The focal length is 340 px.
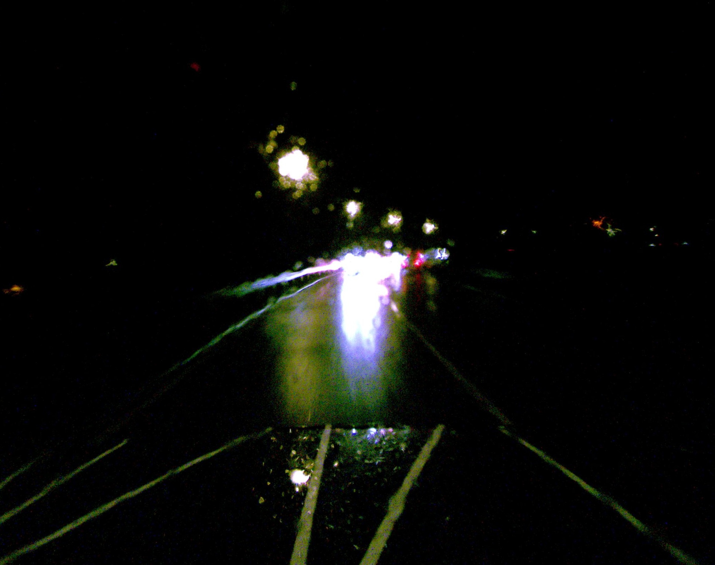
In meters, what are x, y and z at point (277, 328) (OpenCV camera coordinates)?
(-1.87, 1.09, 7.83)

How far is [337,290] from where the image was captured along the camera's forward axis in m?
16.3

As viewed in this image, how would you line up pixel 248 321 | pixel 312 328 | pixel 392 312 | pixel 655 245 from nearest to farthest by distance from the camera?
pixel 312 328
pixel 248 321
pixel 392 312
pixel 655 245

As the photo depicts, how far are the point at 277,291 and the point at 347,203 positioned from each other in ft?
99.3

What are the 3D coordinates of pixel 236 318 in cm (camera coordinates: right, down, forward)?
(-311, 94, 849)

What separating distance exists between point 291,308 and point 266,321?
1.89m

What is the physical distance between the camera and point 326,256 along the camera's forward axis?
2206 inches

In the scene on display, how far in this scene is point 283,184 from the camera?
59.1 ft

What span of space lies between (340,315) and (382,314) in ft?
3.98

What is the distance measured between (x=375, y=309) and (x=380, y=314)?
3.00 ft

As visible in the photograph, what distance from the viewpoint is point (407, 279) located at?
90.5 ft

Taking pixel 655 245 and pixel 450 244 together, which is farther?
pixel 450 244

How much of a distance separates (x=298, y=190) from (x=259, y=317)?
13465 mm

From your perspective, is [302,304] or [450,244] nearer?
[302,304]

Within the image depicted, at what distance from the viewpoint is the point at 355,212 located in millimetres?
42492

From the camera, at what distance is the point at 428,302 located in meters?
11.7

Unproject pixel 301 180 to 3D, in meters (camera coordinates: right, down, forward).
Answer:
(-3.35, -6.16, 19.77)

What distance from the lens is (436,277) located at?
22.7 meters

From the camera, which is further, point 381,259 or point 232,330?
point 381,259

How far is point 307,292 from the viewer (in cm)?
1528

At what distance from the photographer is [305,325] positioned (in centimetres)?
812

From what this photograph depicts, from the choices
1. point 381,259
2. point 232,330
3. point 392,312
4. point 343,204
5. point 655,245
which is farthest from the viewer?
point 381,259

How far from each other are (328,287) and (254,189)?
7.25 m
